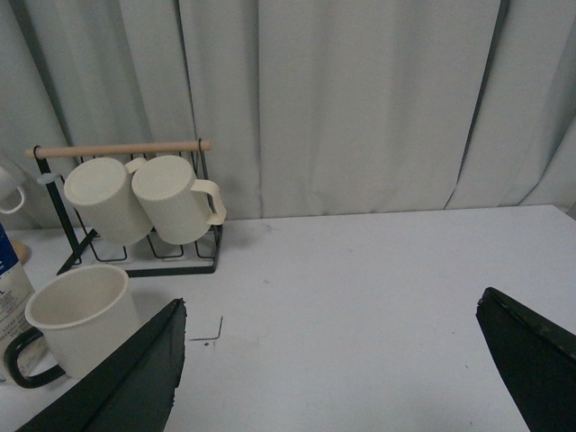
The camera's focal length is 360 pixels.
> Before grasping the cup seen at column 168, row 191, does the gripper need to go left?
Yes.
> How far does the hand have to reach forward to get level with the cup seen at column 168, row 191? Measure in cm. Number only.
30.6
